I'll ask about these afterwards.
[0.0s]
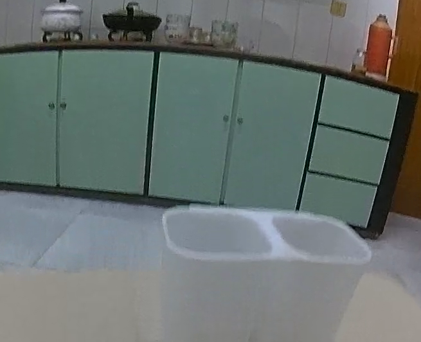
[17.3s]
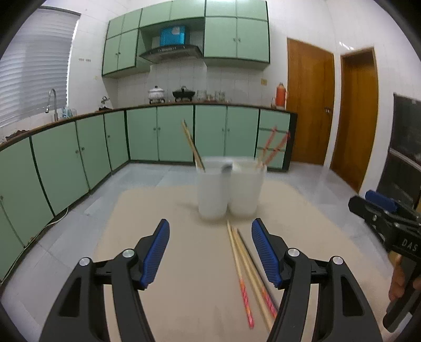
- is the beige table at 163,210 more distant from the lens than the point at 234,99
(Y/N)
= N
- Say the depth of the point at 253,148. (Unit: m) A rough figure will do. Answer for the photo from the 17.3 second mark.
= 1.8
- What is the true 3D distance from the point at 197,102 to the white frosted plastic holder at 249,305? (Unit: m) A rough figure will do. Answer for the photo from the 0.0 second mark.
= 1.6
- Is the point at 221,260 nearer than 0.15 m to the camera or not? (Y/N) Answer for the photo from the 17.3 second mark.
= N
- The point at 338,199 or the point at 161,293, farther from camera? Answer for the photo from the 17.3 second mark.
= point at 338,199
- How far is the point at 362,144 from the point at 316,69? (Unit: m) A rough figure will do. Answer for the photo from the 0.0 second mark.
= 0.4
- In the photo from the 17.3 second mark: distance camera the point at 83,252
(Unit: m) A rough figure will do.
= 0.7
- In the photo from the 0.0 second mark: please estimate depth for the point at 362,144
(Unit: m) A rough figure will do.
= 1.7
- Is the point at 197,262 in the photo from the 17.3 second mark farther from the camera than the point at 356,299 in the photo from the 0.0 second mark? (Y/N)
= N
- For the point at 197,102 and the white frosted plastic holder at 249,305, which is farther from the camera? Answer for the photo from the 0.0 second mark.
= point at 197,102
